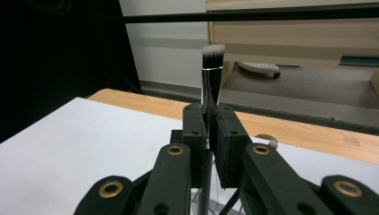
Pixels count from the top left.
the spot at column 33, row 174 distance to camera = 36.2 cm.
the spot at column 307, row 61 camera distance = 121.3 cm.
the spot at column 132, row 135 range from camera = 42.0 cm.
